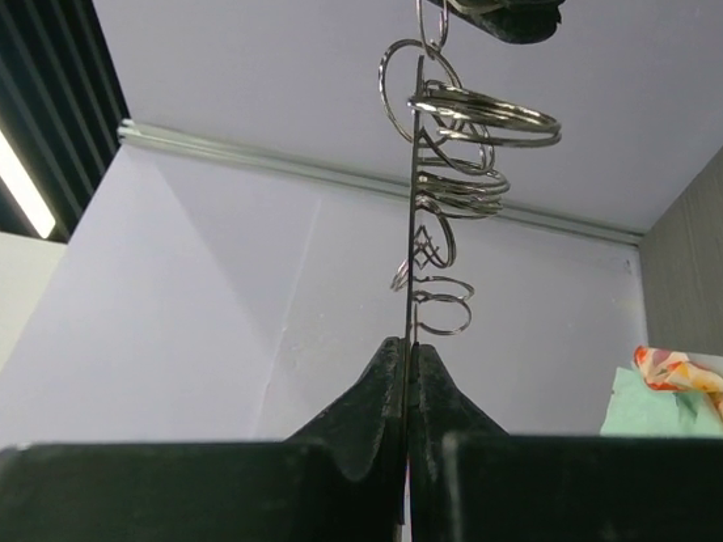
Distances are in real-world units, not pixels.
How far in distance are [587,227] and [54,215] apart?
7.558ft

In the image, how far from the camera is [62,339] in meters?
0.823

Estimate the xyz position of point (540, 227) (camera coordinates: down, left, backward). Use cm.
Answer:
(-8.0, -32.7, -100.6)

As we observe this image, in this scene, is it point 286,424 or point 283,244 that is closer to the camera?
point 286,424

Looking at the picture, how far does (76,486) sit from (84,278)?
927 millimetres

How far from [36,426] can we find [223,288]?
298 mm

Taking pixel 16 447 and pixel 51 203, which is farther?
pixel 51 203

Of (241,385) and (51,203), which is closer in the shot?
(241,385)

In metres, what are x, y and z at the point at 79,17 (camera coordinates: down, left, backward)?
(-1.059, 1.171, -2.488)

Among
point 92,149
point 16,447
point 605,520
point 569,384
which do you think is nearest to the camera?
point 605,520

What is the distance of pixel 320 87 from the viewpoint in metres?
0.858

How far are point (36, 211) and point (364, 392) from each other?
2692 mm

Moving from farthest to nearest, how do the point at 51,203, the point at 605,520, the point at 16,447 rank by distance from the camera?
the point at 51,203 > the point at 16,447 > the point at 605,520

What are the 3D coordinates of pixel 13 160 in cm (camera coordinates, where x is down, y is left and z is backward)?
(-41.4, 129.5, -224.4)

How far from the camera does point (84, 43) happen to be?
255.0 cm

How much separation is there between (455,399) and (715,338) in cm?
74.5

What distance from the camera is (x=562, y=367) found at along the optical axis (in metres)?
0.870

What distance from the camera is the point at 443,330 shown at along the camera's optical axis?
889 millimetres

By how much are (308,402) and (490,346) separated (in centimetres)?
29.6

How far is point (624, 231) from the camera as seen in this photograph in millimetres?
991

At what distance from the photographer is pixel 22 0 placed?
2.172m

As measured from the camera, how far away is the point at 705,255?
2.472 feet

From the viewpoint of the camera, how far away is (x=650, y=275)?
0.902 meters
